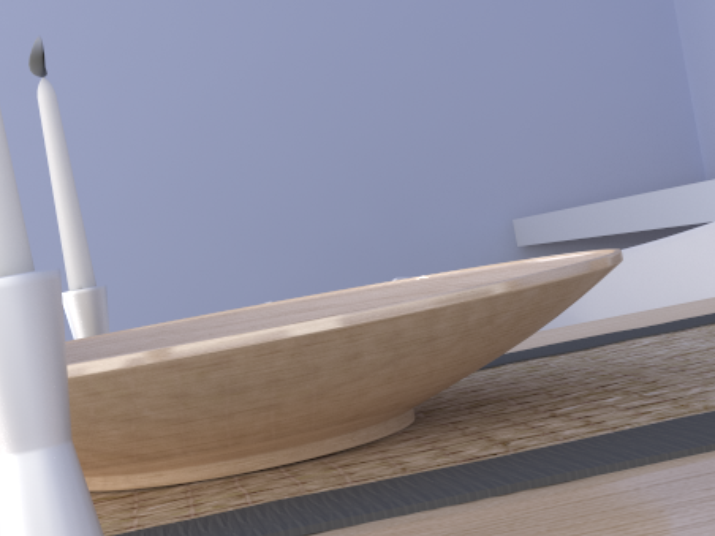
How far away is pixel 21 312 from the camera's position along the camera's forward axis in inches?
17.9

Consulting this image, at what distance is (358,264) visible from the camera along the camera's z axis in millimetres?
3119

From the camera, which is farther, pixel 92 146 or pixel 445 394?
pixel 92 146

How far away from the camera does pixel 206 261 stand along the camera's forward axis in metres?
3.07

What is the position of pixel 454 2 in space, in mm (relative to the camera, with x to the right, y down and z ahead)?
(216, -594, 3166)

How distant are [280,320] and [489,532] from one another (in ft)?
1.90

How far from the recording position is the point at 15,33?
3012 millimetres

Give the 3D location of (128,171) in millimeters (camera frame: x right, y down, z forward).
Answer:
(-499, -211, 3044)

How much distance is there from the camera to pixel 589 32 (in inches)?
127

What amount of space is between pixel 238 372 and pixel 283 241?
2461mm

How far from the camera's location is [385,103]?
3.14 metres

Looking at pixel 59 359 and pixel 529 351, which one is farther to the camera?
pixel 529 351

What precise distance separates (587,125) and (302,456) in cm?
254

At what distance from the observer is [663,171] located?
3.24 meters

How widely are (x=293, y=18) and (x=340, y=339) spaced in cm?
254

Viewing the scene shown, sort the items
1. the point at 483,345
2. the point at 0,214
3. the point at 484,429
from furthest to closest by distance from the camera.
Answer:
the point at 484,429 > the point at 483,345 > the point at 0,214

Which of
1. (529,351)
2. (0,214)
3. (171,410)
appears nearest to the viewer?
(0,214)

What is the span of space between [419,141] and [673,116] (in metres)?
0.59

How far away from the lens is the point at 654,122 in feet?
10.6

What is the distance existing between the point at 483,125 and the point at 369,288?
6.98ft

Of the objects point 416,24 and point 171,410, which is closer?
point 171,410

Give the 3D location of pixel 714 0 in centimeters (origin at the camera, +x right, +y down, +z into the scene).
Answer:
(76, -57, 304)

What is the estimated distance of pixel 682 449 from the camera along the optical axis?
0.60 metres
